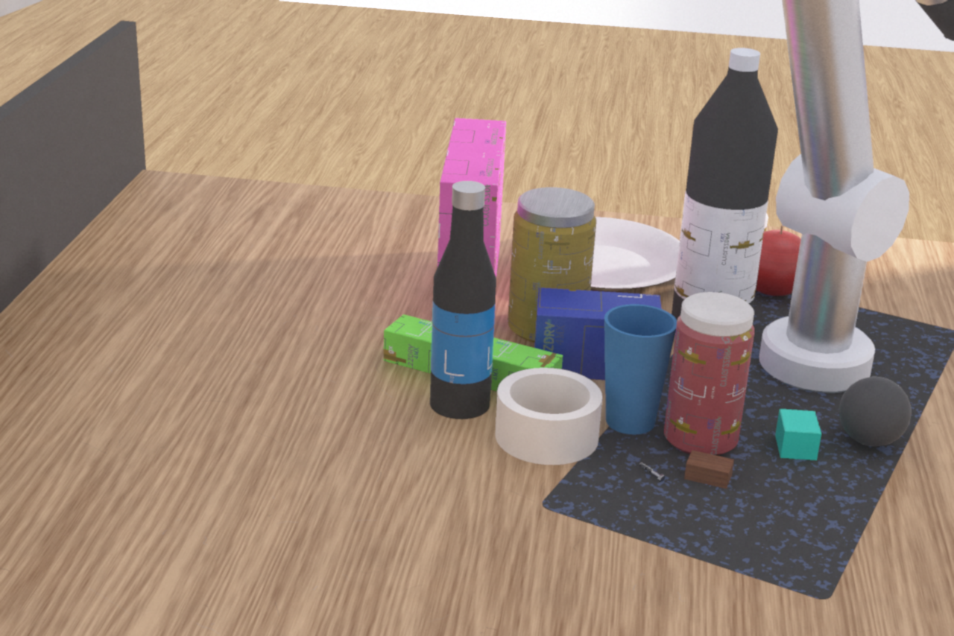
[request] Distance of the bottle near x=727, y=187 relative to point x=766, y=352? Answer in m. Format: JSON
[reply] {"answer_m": 0.18}
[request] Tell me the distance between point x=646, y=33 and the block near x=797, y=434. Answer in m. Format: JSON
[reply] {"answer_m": 4.70}
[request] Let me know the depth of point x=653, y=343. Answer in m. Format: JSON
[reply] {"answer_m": 1.30}
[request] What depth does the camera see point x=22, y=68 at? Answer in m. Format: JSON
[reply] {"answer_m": 5.06}
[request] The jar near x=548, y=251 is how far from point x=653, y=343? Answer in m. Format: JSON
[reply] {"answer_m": 0.20}
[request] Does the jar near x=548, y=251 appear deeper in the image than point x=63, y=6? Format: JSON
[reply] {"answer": false}
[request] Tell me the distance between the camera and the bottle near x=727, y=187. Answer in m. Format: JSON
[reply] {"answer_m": 1.46}
